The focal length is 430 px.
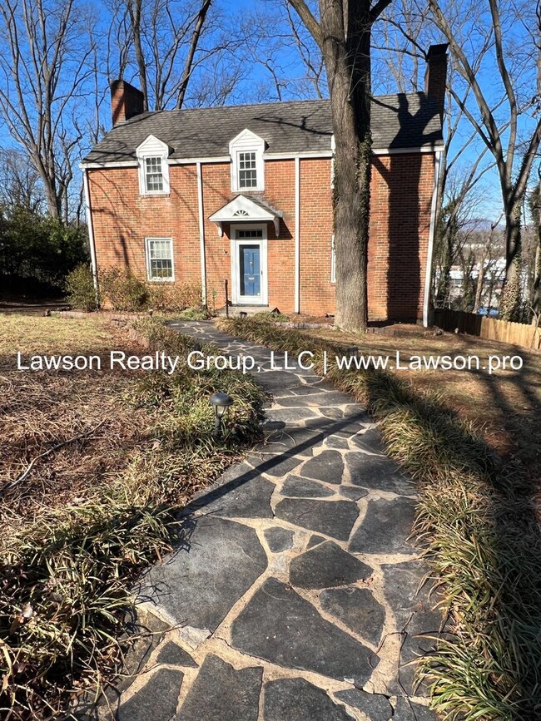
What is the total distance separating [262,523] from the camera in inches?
110

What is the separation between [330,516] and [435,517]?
2.17ft

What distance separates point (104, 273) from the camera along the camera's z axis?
14.3 m

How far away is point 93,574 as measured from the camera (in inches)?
84.7

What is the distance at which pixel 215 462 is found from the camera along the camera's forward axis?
3535 mm

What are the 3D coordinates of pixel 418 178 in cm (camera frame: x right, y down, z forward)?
(415, -512, 1214)

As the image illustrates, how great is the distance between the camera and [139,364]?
6.07m

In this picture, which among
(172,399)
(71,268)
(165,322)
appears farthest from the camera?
(71,268)

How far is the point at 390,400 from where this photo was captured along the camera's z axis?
186 inches

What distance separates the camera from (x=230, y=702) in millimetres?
1702

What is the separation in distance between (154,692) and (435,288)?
23446 mm

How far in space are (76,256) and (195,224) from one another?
8031mm

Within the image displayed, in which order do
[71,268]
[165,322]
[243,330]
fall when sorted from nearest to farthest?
[243,330] → [165,322] → [71,268]

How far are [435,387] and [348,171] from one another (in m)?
6.16

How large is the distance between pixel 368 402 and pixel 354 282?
5694 mm

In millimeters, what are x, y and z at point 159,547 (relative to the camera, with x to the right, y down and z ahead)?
(-639, 1078, 2488)

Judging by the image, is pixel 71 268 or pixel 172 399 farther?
pixel 71 268

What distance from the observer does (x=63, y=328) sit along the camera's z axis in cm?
930

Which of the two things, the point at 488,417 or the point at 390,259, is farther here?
the point at 390,259

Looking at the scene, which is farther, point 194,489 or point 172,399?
point 172,399

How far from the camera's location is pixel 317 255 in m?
13.1

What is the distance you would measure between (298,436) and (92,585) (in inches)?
94.2

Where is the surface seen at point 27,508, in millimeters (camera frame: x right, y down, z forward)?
(-1488, 906, 2643)
